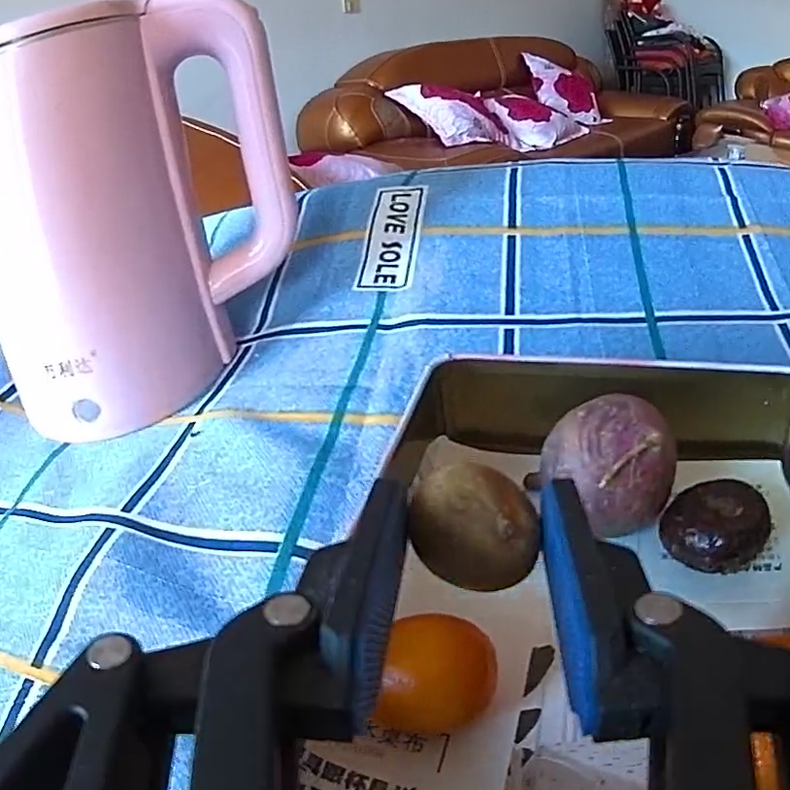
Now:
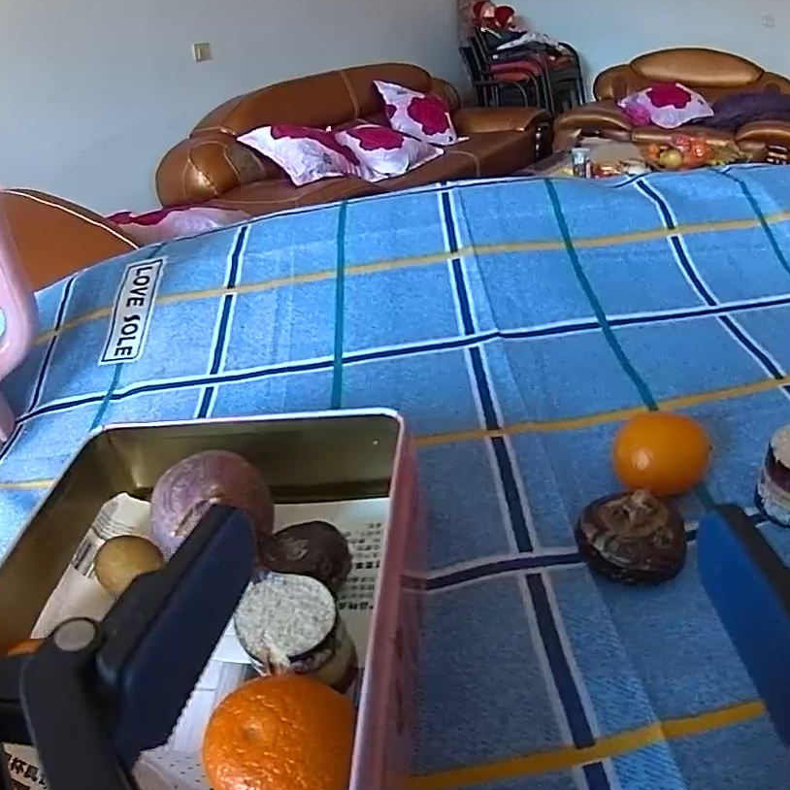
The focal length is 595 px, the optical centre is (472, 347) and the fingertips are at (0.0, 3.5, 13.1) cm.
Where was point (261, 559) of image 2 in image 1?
[689, 517]
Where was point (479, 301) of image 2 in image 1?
[776, 279]
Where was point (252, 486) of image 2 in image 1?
[669, 437]
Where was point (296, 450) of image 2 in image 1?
[679, 403]
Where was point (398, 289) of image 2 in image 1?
[695, 255]
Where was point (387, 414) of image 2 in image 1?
out of view
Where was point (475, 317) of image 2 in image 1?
[775, 294]
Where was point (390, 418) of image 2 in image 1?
out of view
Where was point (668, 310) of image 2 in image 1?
out of view
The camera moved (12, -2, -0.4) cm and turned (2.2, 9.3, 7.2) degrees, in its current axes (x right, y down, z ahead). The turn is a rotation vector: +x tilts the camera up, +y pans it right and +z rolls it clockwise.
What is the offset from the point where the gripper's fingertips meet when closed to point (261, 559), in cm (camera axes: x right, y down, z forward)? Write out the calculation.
Same point in image 1: (689, 517)
Lens distortion: too large to triangulate
Depth by eye ≈ 18.7 cm
Right of the camera ≈ -7.3 cm
Down from the camera ≈ 7.3 cm
From the fingertips = (right, down, depth) - fingertips = (-7.3, 7.3, 18.7) - (0.0, 3.5, 13.1) = (-7.3, 3.8, 5.6) cm
Between the fingers? no
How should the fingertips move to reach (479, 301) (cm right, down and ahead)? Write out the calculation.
Same point in image 1: (776, 279)
Lens distortion: too large to triangulate
Depth by eye ≈ 36.0 cm
Right of the camera = (x - centre x) * depth / focal length = (479 - 472) * 36.0 / 595 = 0.4 cm
Down from the camera = (y - centre y) * depth / focal length = (301 - 347) * 36.0 / 595 = -2.8 cm
From the fingertips = (right, down, depth) - fingertips = (0.4, -2.8, 36.0) - (0.0, 3.5, 13.1) = (0.4, -6.3, 22.9) cm
Between the fingers? no
